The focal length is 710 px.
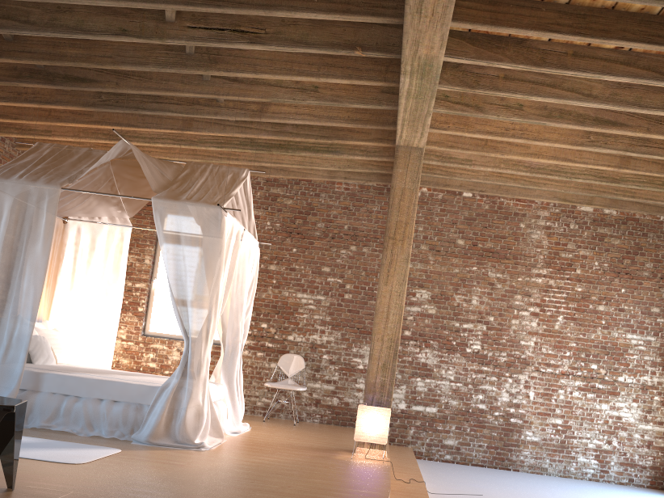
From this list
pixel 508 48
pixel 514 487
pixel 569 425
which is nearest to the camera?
pixel 508 48

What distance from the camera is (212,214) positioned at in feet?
21.0

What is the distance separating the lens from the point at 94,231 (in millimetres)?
8335

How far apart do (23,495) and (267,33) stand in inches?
153

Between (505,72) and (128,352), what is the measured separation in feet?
20.5

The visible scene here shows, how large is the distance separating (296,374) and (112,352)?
2535 mm

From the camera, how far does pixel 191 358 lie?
6247 mm

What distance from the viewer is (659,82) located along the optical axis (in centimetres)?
567

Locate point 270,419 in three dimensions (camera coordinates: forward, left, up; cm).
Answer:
(935, 82, -226)

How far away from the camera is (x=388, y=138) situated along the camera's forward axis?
321 inches

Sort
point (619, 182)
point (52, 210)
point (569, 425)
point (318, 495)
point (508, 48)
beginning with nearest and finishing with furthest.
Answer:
point (318, 495), point (508, 48), point (52, 210), point (619, 182), point (569, 425)

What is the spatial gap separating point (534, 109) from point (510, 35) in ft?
4.18

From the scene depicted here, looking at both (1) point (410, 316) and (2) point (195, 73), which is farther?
(1) point (410, 316)

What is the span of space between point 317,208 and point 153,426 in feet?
15.4

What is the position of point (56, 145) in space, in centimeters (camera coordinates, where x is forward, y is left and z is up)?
(746, 274, 102)

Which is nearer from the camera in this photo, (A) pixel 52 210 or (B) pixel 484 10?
(B) pixel 484 10

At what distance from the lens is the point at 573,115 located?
6867 mm

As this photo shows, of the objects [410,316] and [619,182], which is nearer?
[619,182]

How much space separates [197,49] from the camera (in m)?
6.59

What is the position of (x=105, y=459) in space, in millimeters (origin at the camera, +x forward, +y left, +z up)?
(5060, 1614, -1503)

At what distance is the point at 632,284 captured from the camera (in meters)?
9.50

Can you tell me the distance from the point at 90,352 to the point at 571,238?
20.8 ft

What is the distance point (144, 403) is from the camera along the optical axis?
621 centimetres
